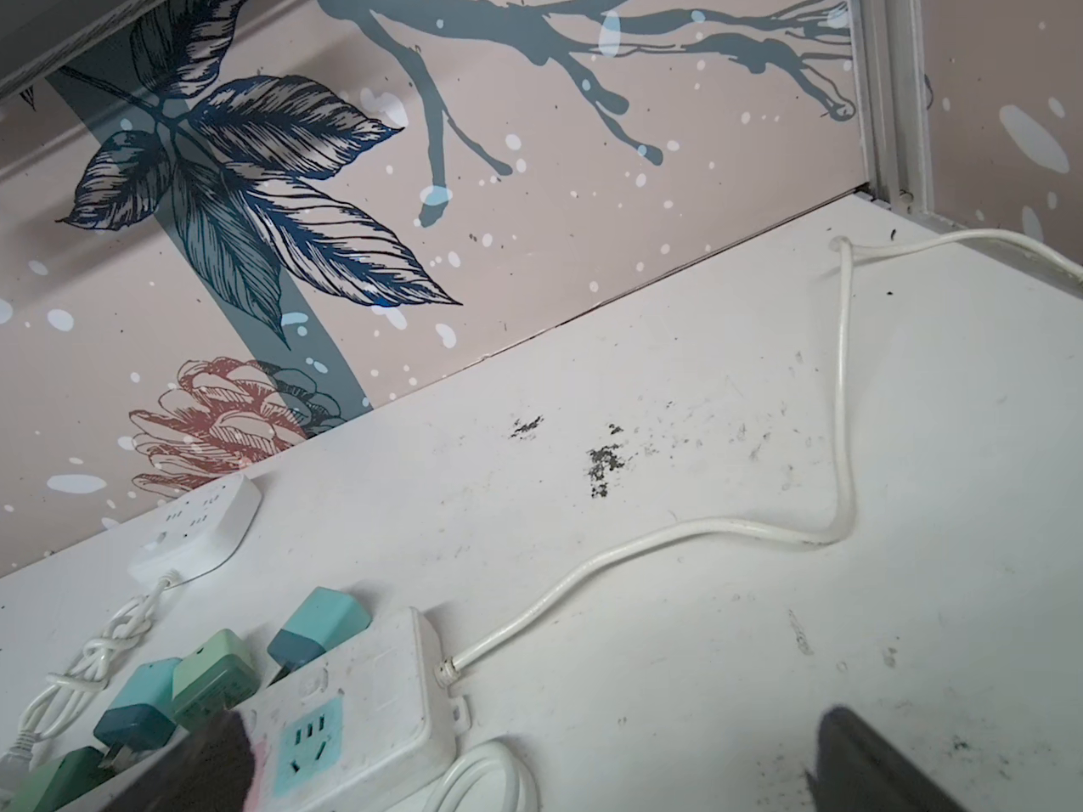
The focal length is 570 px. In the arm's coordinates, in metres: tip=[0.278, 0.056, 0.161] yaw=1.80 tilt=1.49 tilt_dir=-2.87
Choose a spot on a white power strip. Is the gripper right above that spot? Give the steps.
White power strip: at (350, 727)
Where the gripper would land: below the image
Offset right in the image: about -0.143 m
Offset up in the image: about 0.100 m
Image right, in the arm's axes = (cos(yaw), sin(yaw)) = (cos(1.80), sin(1.80)) = (-0.227, 0.974)
Image up, in the arm's axes = (-sin(yaw), cos(yaw)) = (-0.974, -0.227)
Move = offset right * image right + offset up * image up = -0.143 * (-0.227, 0.974) + 0.100 * (-0.974, -0.227) = (-0.065, -0.162) m
Target = tip + move = (0.278, 0.056) + (-0.065, -0.162) = (0.213, -0.106) m
Length of the move = sqrt((-0.065)^2 + (-0.162)^2) = 0.175 m
Lined up (within 0.02 m)? 0.175 >= 0.02, so no
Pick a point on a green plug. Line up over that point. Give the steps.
Green plug: at (214, 678)
Where the gripper would land: below the image
Offset right in the image: about -0.259 m
Offset up in the image: about 0.160 m
Image right, in the arm's axes = (cos(yaw), sin(yaw)) = (cos(1.80), sin(1.80)) = (-0.227, 0.974)
Image up, in the arm's axes = (-sin(yaw), cos(yaw)) = (-0.974, -0.227)
Move = offset right * image right + offset up * image up = -0.259 * (-0.227, 0.974) + 0.160 * (-0.974, -0.227) = (-0.097, -0.289) m
Target = tip + move = (0.278, 0.056) + (-0.097, -0.289) = (0.181, -0.233) m
Length of the move = sqrt((-0.097)^2 + (-0.289)^2) = 0.305 m
Lined up before the move (within 0.02 m)? 0.305 >= 0.02, so no
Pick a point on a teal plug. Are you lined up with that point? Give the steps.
Teal plug: at (327, 617)
Where the gripper would land: below the image
Offset right in the image: about -0.184 m
Offset up in the image: about 0.175 m
Image right, in the arm's axes = (cos(yaw), sin(yaw)) = (cos(1.80), sin(1.80)) = (-0.227, 0.974)
Image up, in the arm's axes = (-sin(yaw), cos(yaw)) = (-0.974, -0.227)
Move = offset right * image right + offset up * image up = -0.184 * (-0.227, 0.974) + 0.175 * (-0.974, -0.227) = (-0.129, -0.219) m
Target = tip + move = (0.278, 0.056) + (-0.129, -0.219) = (0.149, -0.163) m
Length of the move = sqrt((-0.129)^2 + (-0.219)^2) = 0.254 m
Lined up (within 0.02 m)? 0.254 >= 0.02, so no
